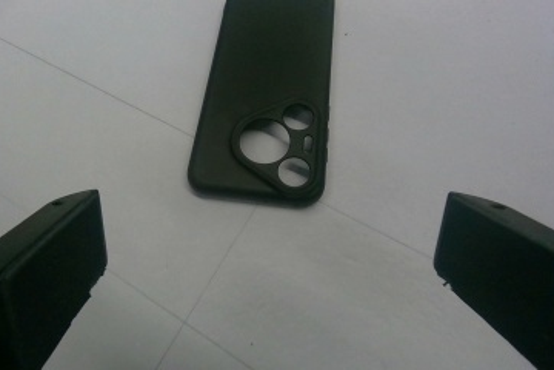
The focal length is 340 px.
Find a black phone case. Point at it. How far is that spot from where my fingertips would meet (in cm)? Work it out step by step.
Where the fingertips would meet: at (264, 204), depth ≈ 11.2 cm
Black phone case: at (271, 67), depth ≈ 21.6 cm
Ahead = object depth - fingertip depth = 21.6 - 11.2 = 10.4 cm
Right of the fingertips ≈ 1.3 cm
Down from the fingertips ≈ -8.2 cm
Straight-line distance = √(ahead² + right² + down²) = √(10.4² + 1.3² + (-8.2)²) = 13.3 cm
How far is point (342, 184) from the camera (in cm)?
19.2
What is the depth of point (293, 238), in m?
0.18
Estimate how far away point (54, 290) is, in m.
0.07
